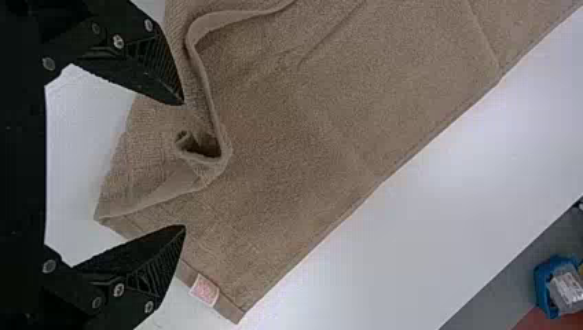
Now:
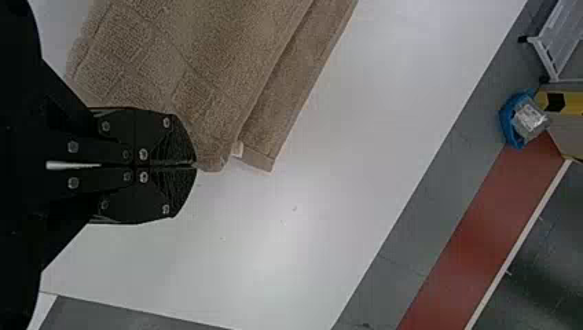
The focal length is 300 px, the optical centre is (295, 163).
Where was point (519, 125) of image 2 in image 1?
[555, 292]
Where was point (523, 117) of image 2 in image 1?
[561, 285]
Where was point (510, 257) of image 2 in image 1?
out of view
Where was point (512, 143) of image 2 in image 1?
[543, 309]
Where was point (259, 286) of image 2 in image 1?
out of view
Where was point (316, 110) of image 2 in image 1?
[300, 280]
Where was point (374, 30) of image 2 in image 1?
[379, 222]
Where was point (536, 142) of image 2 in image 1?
[576, 317]
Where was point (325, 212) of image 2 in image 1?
out of view
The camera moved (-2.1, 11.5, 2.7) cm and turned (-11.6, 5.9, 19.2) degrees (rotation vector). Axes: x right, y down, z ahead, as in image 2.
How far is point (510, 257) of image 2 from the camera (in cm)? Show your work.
In image 1: out of view, so can't triangulate
Estimated depth ≈ 241.9 cm
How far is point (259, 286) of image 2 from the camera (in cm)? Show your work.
In image 1: out of view, so can't triangulate
Estimated depth ≈ 34.4 cm
